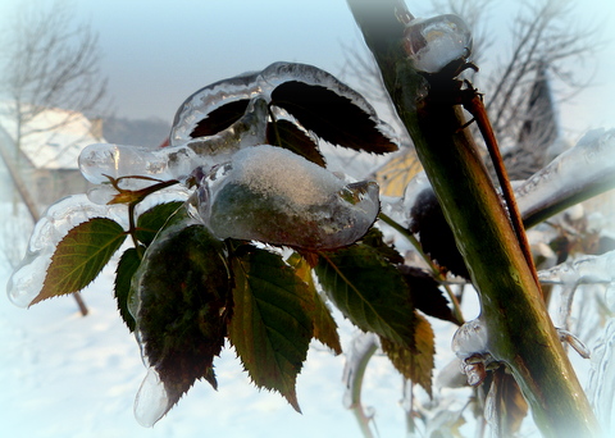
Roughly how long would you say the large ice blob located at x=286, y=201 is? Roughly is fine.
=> approx. 40 mm
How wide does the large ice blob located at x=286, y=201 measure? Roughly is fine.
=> approx. 20 mm
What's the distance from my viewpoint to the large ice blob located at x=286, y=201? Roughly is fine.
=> approx. 150 mm
